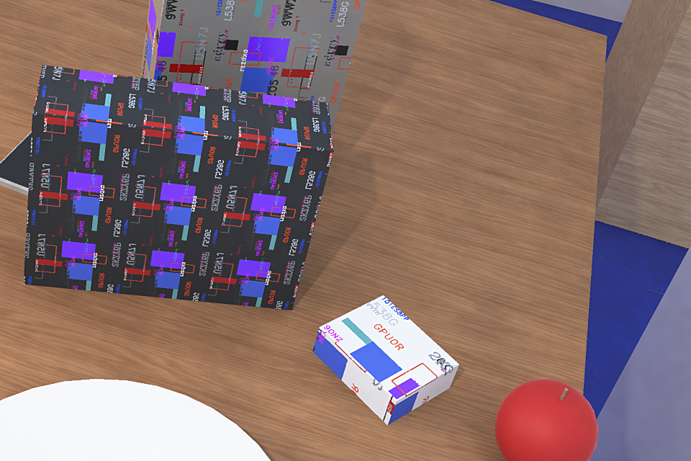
Q: Tell me how far it is between the spot at pixel [588, 240] and the box near [172, 189]. Use centimetres.
A: 42.6 cm
Q: Estimate depth: the spot at pixel [600, 189]. Use centimetres.
A: 231.1 cm
Q: How much more distant from the viewpoint is the spot at pixel [432, 258] than the spot at pixel [55, 349]? Use centimetres.
A: 16.7 cm
Q: how much deeper in the frame is the spot at pixel [588, 240] than the spot at pixel [202, 199]
Use centimetres.
A: 23.5 cm
Q: Please tell me the depth of the box near [172, 189] as seen from the camera. Use centimetres.
A: 83.4 cm
Q: What depth would a depth sensor at the camera report for the spot at pixel [359, 344]? Use centimetres.
A: 87.2 cm
Q: How far into the scene is the spot at pixel [556, 309], counting from the camera? Use centimetres.
A: 99.5 cm
Q: distance from the spot at pixel [202, 199] to the spot at pixel [432, 258]? Use centimetres.
A: 24.8 cm
